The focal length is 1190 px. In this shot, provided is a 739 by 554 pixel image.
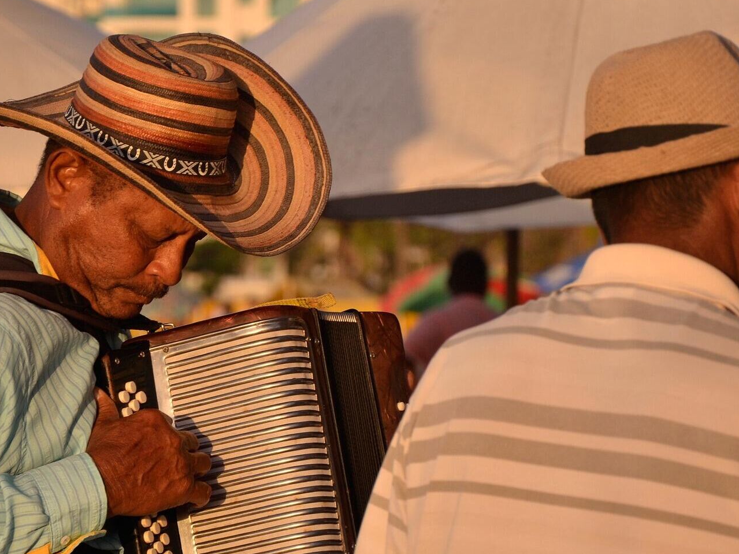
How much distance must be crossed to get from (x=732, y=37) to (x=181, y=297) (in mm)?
27373

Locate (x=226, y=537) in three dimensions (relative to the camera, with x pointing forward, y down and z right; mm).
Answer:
(2343, 514, -283)

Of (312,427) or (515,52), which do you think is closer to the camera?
(312,427)

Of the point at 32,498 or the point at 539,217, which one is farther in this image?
the point at 539,217

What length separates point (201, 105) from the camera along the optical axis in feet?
7.31

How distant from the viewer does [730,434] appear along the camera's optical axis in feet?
4.67

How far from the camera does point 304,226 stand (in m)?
2.55

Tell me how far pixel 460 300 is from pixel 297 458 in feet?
16.0

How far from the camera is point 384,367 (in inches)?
102

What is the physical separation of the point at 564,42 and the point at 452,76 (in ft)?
1.13

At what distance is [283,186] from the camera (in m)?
2.58

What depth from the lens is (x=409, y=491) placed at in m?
1.68

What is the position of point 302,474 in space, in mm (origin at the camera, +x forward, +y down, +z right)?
(2385, 396, -134)

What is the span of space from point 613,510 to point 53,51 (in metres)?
3.43

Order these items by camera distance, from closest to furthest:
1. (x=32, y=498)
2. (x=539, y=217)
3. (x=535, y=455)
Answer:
1. (x=535, y=455)
2. (x=32, y=498)
3. (x=539, y=217)

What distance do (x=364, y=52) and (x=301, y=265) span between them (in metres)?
42.9

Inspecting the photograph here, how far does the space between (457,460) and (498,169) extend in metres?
1.83

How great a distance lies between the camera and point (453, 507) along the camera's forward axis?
159 cm

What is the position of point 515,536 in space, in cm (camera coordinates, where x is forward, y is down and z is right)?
(155, 34, 19)

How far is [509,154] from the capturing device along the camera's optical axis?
3.33 metres

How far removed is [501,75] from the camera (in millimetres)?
3507

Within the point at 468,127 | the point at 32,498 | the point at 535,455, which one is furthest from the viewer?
the point at 468,127
